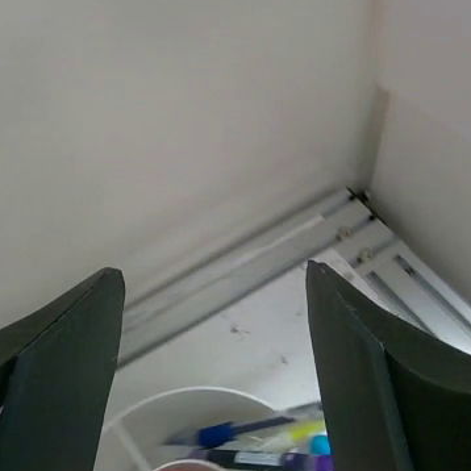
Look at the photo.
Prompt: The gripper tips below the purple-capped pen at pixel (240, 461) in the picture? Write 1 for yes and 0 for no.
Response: 0

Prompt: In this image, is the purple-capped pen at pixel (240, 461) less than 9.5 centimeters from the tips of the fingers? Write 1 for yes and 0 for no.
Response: 0

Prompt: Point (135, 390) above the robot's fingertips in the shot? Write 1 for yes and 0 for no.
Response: 0

